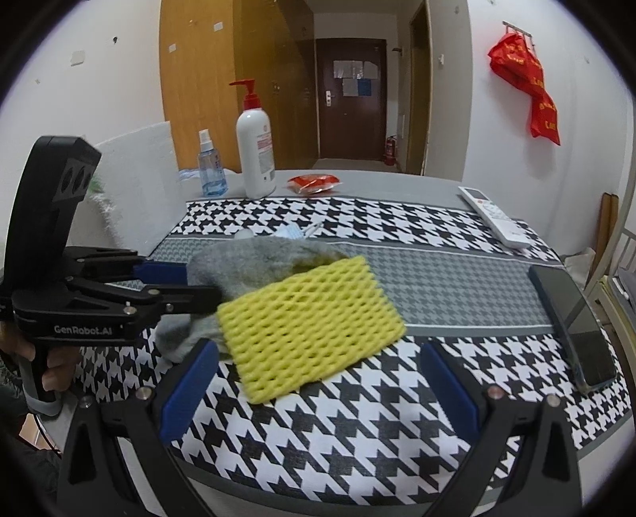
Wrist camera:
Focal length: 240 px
Input: Turn this picture upside down. Is the sponge then on the right or left of the white remote?
A) right
B) left
Output: A
Input: Which would a tape measure from the camera show a smaller reading for, the white remote or the sponge?
A) the sponge
B) the white remote
Output: A
Input: If you read the image row by row starting at the top edge, which of the white remote or the sponge comes up first?
A) the sponge
B) the white remote
Output: B
Input: In a horizontally flipped copy of this photo, which side would the sponge be on compared with the white remote, left or right?
A) right
B) left
Output: A
Input: Suppose a depth-based mist overlay is applied to the picture. Which of the sponge or the white remote would be hidden less by the mist?
A) the sponge
B) the white remote
Output: A
